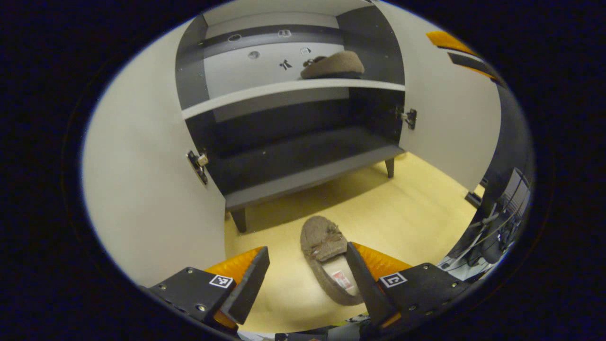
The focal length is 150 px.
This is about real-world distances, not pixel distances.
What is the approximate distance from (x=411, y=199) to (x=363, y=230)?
14.3cm

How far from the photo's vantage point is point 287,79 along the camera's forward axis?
0.35 meters

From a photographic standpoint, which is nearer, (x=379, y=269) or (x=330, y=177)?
(x=379, y=269)

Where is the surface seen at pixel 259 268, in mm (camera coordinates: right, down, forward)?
(-38, 95, 102)

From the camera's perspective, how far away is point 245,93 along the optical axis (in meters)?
0.15

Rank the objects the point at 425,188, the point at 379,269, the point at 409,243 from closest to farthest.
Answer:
the point at 379,269, the point at 409,243, the point at 425,188

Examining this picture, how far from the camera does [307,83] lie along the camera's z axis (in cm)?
16.4

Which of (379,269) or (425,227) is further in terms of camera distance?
(425,227)

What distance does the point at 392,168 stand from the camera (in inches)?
13.33

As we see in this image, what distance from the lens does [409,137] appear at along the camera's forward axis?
293 millimetres

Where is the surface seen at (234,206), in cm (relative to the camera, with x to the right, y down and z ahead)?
(-11.9, 6.6, 23.8)

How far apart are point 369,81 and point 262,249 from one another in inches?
11.71

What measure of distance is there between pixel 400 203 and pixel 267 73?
0.49 m

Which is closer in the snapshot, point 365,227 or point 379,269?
point 379,269

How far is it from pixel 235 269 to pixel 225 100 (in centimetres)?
19.7

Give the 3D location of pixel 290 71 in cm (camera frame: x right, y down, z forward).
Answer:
(-3.5, -32.2, 33.5)

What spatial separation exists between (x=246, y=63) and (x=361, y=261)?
19.72 inches

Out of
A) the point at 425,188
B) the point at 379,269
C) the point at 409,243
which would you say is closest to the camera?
the point at 379,269

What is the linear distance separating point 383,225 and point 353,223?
0.191 ft

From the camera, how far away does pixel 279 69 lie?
0.32 metres

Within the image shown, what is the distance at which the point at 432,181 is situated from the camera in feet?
0.98

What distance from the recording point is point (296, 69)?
1.097 ft

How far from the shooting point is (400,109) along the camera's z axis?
28.2 cm
